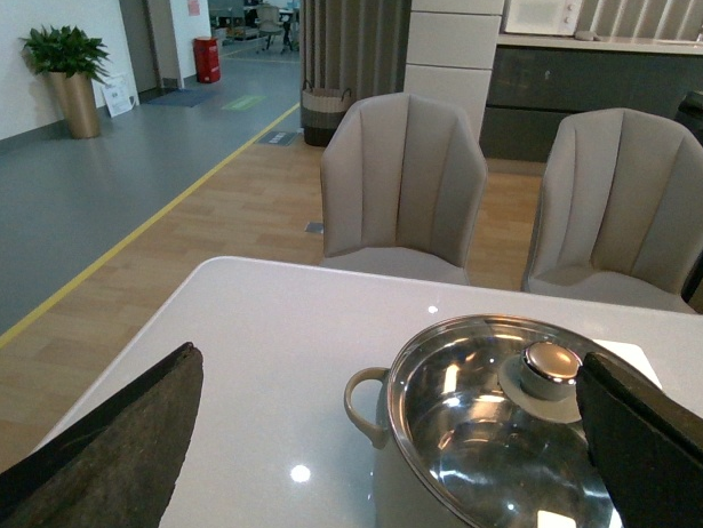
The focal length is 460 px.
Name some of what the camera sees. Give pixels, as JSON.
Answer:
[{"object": "pot", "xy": [376, 409]}]

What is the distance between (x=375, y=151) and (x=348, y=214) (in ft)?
0.682

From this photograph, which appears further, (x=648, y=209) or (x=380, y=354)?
(x=648, y=209)

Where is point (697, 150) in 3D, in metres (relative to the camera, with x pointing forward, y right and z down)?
(1.226, 0.926, -0.304)

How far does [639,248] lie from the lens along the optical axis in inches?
54.31

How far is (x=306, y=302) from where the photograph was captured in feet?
2.417

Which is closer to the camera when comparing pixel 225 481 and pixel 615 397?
pixel 615 397

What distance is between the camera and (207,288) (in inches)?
29.85

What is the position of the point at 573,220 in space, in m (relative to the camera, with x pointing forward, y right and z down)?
(1.347, 0.652, -0.130)

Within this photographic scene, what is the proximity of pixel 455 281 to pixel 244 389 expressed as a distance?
902mm

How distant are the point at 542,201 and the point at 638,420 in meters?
1.324

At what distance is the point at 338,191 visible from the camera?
1.368 metres

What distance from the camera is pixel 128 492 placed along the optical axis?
0.236 feet

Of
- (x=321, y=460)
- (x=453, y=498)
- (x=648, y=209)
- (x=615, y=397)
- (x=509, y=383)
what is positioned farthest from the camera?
(x=648, y=209)

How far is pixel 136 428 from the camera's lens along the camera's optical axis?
0.238ft

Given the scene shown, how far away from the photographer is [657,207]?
1.315 m

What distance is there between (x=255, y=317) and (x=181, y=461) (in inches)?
24.59

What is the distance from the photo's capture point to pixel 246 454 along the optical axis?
488 millimetres
